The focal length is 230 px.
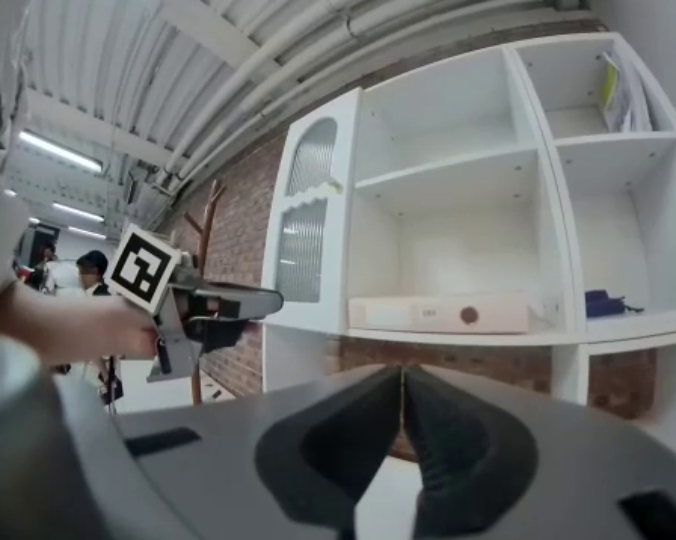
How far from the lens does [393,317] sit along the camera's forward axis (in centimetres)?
38.6

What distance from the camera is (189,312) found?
233 millimetres

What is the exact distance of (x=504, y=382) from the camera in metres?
0.471

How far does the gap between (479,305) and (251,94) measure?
171.8 cm

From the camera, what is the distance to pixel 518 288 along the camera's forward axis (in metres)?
0.428

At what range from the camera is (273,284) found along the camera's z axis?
2.031 ft

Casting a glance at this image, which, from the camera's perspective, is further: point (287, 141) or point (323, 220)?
point (287, 141)

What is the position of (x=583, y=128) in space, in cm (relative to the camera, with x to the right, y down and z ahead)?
(64.6, -39.3, 32.1)

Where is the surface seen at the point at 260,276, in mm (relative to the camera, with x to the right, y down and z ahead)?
(-426, 39, 1273)

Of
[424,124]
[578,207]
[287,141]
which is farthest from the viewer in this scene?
[287,141]

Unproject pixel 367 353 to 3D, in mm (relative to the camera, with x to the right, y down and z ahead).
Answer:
(94, 294, 776)

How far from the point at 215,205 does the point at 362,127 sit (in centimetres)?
59.9

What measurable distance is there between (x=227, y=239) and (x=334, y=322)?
4.859ft

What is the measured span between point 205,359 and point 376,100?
1.949 meters

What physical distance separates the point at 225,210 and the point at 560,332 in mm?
2061

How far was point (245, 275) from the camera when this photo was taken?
1.393 metres

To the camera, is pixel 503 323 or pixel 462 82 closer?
pixel 503 323

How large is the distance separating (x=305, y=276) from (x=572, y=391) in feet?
1.829

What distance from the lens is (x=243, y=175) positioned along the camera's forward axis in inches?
67.05

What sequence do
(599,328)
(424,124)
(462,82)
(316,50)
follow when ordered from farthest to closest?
(316,50) → (424,124) → (462,82) → (599,328)

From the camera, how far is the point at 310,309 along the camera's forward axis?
0.513 metres

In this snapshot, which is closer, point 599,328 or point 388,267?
point 599,328

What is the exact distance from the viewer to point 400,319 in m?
0.376
